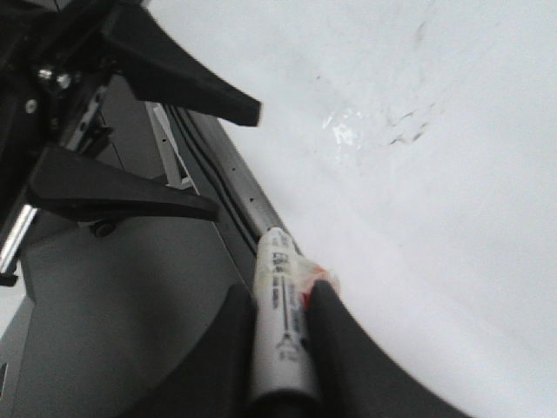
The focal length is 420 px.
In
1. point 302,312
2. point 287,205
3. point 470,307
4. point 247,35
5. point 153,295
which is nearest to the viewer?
point 302,312

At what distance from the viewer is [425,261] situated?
233mm

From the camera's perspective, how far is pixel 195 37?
1.290ft

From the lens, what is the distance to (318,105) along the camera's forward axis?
0.293m

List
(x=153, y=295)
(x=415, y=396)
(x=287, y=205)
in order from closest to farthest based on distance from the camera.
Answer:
1. (x=415, y=396)
2. (x=287, y=205)
3. (x=153, y=295)

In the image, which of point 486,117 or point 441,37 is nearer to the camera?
point 486,117

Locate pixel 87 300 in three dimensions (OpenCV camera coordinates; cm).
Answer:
(-56.1, 28.8, 123.8)

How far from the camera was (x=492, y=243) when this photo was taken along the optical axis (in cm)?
21.5

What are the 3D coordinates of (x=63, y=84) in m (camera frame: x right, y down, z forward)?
(-0.091, -0.048, 0.179)

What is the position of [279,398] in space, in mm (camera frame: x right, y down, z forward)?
(0, 38, 82)

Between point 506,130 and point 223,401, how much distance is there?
0.209 metres

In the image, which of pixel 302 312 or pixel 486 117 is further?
pixel 486 117

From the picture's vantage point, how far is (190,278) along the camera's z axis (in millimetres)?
1153

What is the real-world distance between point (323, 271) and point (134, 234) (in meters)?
1.219

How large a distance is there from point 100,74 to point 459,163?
0.185 m

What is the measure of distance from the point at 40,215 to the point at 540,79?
9.42 inches

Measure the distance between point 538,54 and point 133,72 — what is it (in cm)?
19.7

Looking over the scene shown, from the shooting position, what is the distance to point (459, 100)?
0.774 feet

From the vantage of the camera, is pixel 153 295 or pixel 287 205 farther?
pixel 153 295

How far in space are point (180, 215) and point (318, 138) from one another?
0.138 meters

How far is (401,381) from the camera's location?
7.0 cm

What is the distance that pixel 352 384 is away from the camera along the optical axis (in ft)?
0.224

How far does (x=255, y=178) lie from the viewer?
0.319 meters
